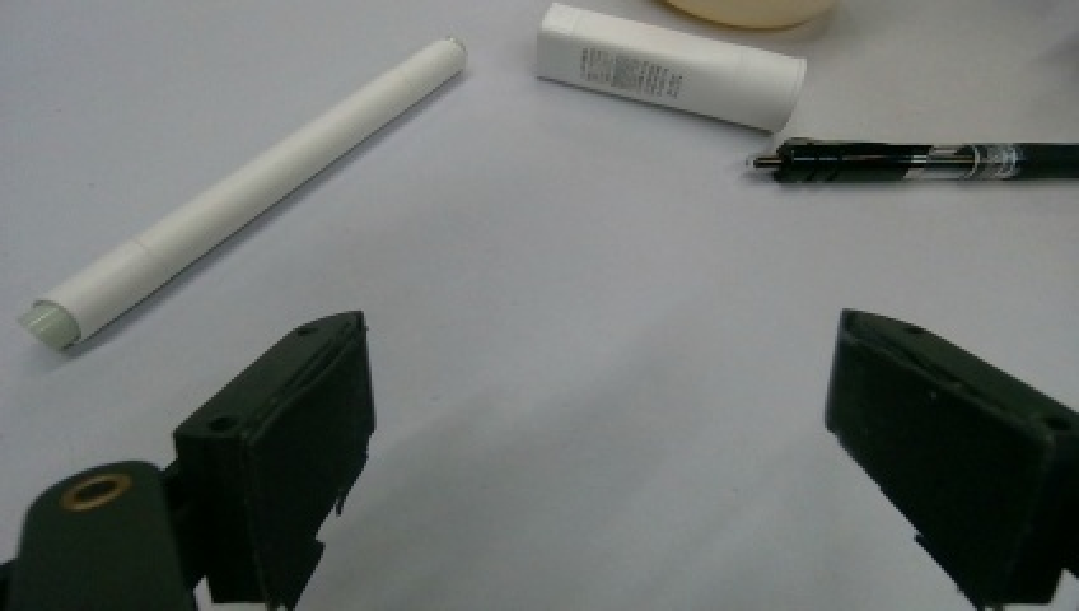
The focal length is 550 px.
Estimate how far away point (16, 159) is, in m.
0.161
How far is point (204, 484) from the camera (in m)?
0.061
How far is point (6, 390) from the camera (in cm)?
12.5
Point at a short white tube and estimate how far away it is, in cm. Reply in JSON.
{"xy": [95, 296], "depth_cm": 12.7}
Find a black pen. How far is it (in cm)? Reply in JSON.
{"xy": [807, 159], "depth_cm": 17.7}
